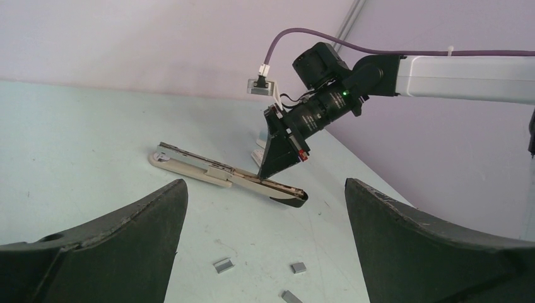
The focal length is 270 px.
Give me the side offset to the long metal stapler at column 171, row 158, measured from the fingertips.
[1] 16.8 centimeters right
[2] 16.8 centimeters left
2
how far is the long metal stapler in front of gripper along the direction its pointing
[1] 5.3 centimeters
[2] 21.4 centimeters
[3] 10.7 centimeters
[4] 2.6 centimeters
2
